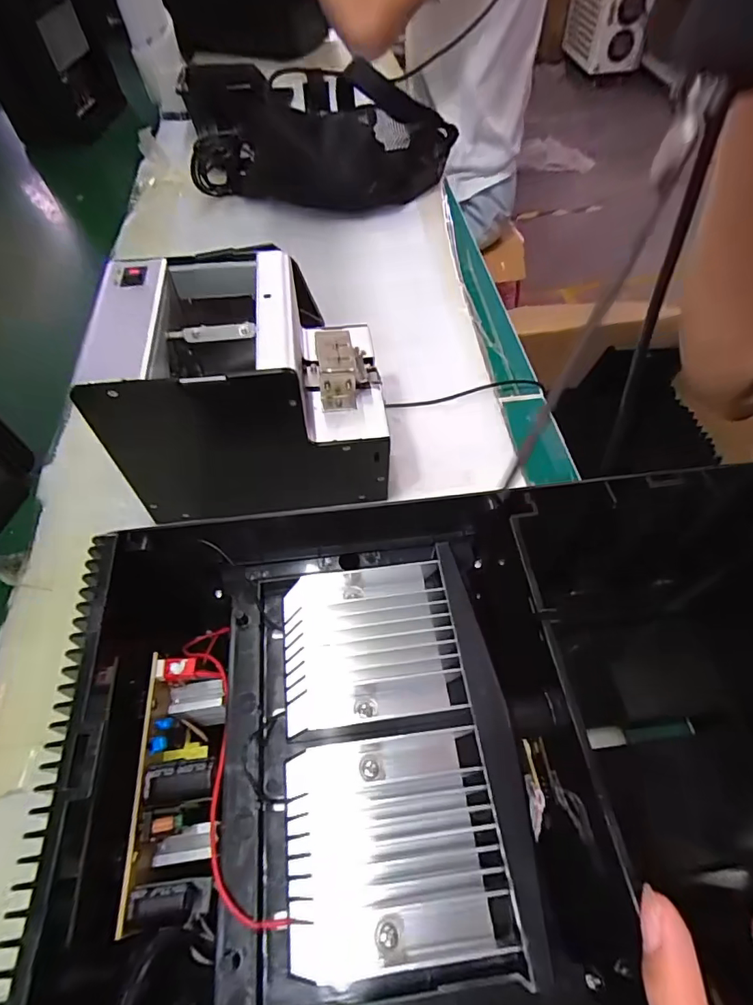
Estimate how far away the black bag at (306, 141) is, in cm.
64.2
